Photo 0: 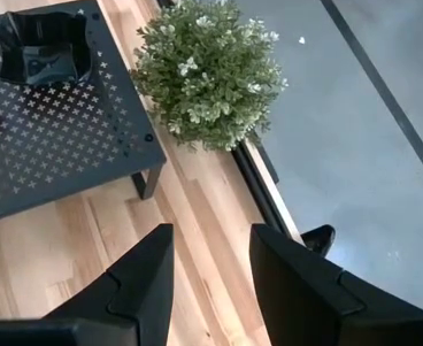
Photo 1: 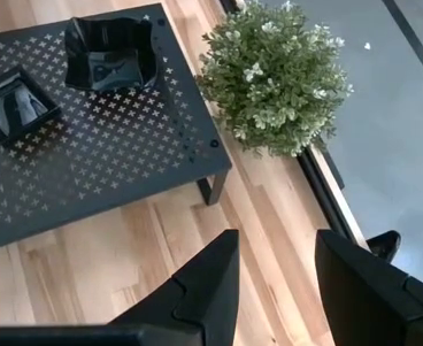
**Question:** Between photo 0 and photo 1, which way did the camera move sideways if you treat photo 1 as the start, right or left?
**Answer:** right

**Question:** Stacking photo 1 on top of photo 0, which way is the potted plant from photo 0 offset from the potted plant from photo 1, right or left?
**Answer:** left

